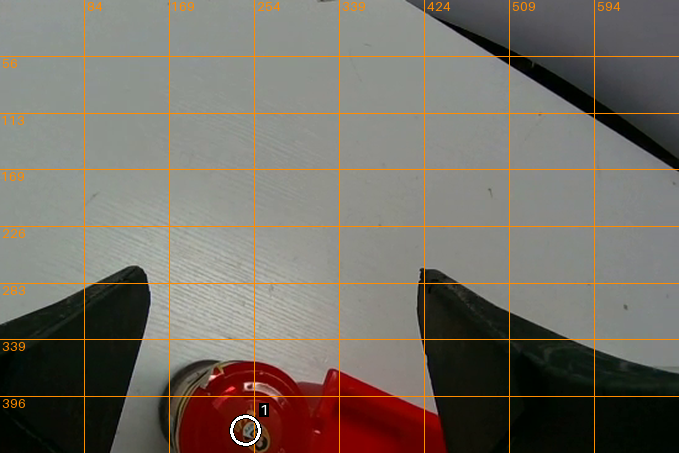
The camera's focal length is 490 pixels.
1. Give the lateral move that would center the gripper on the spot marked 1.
0.8 in to the left
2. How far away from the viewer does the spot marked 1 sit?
Roughly 9.1 in
